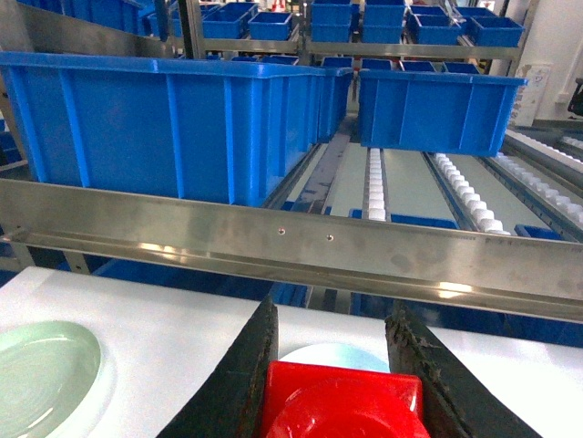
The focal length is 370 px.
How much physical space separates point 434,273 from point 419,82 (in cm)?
52.4

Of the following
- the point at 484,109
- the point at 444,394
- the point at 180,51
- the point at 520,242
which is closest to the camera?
the point at 444,394

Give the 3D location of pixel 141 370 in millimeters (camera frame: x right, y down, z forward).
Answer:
(-190, 174, 440)

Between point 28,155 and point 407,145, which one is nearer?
point 28,155

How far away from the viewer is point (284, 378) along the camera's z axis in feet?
0.25

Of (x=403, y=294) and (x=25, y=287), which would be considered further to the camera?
(x=25, y=287)

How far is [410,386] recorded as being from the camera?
77 millimetres

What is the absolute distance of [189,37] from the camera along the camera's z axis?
1006 mm

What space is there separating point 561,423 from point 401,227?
0.929 feet

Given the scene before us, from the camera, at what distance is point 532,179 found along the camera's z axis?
0.69 m

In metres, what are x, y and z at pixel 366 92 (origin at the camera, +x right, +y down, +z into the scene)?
(0.155, -0.302, 0.812)

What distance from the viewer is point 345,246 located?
16.81 inches

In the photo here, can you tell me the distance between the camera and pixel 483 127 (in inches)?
31.75

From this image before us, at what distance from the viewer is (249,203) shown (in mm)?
434

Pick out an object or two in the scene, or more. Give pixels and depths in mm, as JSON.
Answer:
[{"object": "red block", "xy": [342, 405], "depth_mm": 65}, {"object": "pale blue plate", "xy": [332, 354], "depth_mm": 454}]

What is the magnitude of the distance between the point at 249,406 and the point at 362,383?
0.02 meters

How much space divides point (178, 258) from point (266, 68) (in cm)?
26.2

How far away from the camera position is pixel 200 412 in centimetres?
6.1
